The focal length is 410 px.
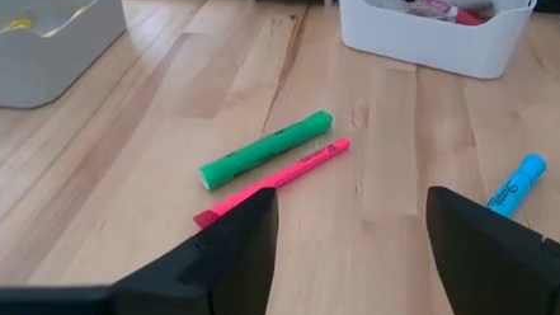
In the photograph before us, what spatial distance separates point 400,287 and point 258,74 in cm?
26.3

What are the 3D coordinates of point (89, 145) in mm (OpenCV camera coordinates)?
(-162, -11, 367)

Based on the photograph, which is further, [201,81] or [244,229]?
[201,81]

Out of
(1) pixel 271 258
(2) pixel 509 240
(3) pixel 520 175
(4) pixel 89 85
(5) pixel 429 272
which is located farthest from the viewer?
(4) pixel 89 85

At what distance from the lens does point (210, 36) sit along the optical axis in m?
0.493

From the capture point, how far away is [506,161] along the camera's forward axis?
0.318 metres

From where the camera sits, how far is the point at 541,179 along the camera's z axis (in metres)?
0.303

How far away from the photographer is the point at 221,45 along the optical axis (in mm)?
477

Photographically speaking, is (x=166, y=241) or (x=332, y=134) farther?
(x=332, y=134)

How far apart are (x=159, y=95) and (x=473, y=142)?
29.6cm

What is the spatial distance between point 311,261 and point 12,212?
22.2cm

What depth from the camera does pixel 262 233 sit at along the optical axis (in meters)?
0.088

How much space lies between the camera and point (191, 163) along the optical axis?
13.50 inches

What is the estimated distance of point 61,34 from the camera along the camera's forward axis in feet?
1.323

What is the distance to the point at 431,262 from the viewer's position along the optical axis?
10.32 inches

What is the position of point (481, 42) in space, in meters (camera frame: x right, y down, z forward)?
(0.198, -0.113, 0.380)

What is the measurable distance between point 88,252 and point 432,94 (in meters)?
0.318

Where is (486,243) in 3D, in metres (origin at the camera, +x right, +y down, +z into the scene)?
(0.038, 0.016, 0.073)

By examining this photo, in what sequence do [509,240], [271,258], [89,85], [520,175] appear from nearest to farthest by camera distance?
[509,240]
[271,258]
[520,175]
[89,85]

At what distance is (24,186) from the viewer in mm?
337

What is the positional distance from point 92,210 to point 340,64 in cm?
27.3

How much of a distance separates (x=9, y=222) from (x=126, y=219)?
0.083m

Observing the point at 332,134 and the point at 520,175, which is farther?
the point at 332,134
